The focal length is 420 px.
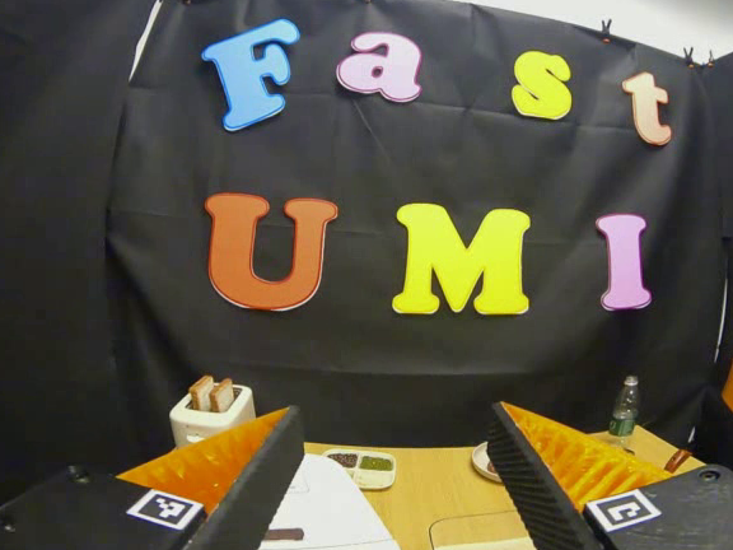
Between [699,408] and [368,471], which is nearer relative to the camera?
[368,471]

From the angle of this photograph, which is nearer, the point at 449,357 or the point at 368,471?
the point at 368,471

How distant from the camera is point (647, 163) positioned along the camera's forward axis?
0.853m

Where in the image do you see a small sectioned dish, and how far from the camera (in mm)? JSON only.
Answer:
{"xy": [362, 465], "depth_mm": 730}

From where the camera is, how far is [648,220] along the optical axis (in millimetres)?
847

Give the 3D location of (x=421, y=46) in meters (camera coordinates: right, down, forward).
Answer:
(0.132, -0.678, 0.902)

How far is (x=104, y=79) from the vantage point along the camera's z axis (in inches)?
28.01

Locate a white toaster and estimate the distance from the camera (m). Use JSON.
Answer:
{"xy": [205, 423], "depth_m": 0.582}

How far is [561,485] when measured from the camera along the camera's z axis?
3.27 inches

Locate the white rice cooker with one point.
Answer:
[323,546]

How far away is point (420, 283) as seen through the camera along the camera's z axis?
0.923 meters

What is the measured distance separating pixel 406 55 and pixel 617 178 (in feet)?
2.151

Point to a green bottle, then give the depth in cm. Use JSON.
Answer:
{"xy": [624, 406], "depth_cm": 68.2}

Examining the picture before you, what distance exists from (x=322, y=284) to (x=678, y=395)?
3.433ft

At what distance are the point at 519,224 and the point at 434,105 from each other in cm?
39.6

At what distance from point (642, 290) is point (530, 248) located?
0.330m

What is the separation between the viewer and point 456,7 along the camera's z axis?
2.937 feet

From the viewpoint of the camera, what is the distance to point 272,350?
2.930 feet

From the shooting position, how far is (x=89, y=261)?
767mm

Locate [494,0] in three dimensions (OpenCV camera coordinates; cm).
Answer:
(37.3, -95.7, 93.7)
